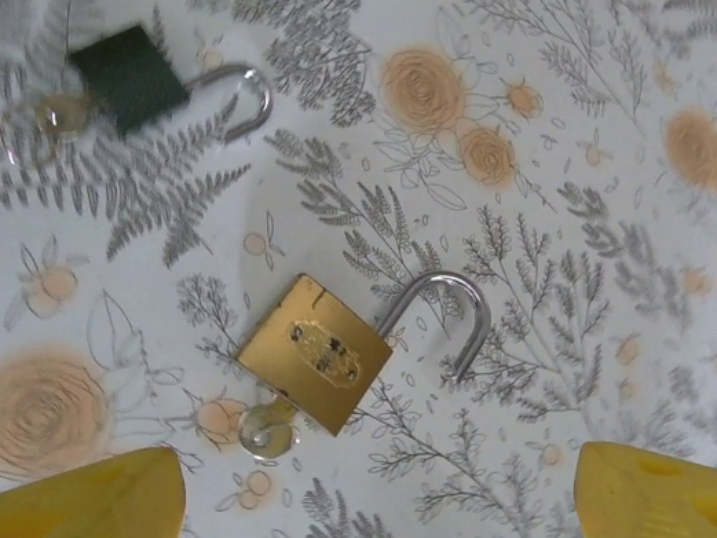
### Find which of point <563, 461> and point <675, 463> lies farther from the camera. Answer in a sentence.
Comparing how far point <563, 461> and point <675, 463> are from the camera, the farther is point <563, 461>.

### Guess how far the dark padlock @ <130, 73> is from the lens. (in mm) Answer in a sentence.
The dark padlock @ <130, 73> appears at a camera distance of 186 mm.

### What's the distance between the brass padlock @ <315, 351> and the dark padlock @ <130, 73>, in mm? Answer in a sentence.
From the brass padlock @ <315, 351> to the dark padlock @ <130, 73> it is 116 mm.

### Tell me if point <119, 90> is beyond 130 mm from the camera. (yes/no)
Yes

### The brass padlock @ <315, 351> or point <658, 33>, farther from camera? Answer in a sentence.
Of the two, the brass padlock @ <315, 351> and point <658, 33>, the farther is point <658, 33>.

### What distance is point <669, 310> from the camera at, in mm? Answer in a sentence.
The z-distance from the camera to point <669, 310> is 276 mm.

### Please report the distance between the lens and point <412, 41>. (in mm) Answer in a sentence.
The distance between the lens and point <412, 41> is 241 mm.

